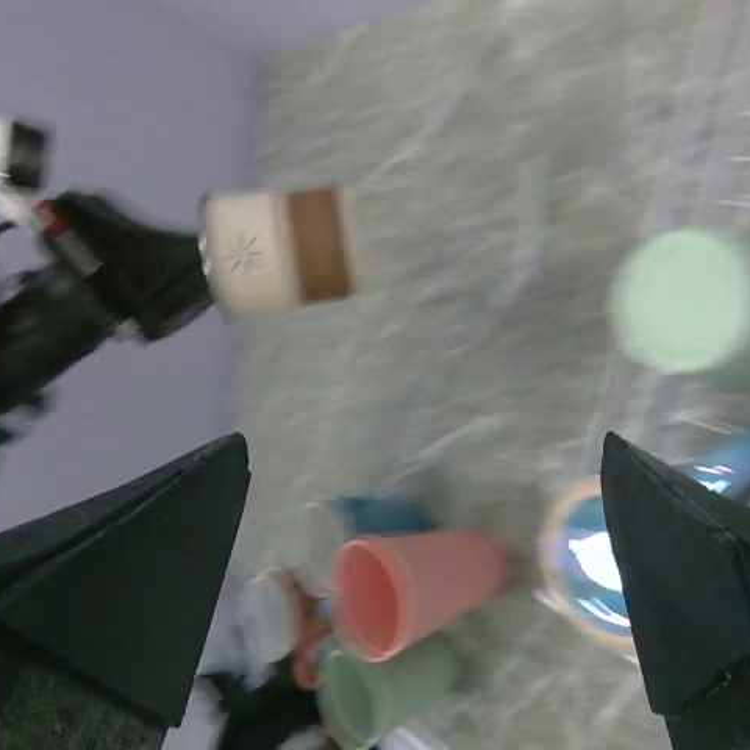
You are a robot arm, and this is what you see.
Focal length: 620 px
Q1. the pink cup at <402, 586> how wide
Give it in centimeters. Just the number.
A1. 7.1

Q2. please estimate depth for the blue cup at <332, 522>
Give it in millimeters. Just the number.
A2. 549

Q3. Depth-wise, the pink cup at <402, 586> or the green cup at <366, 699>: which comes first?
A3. pink cup

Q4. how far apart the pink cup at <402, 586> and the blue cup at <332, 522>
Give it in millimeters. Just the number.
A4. 137

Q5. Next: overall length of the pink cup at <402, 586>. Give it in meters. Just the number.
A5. 0.141

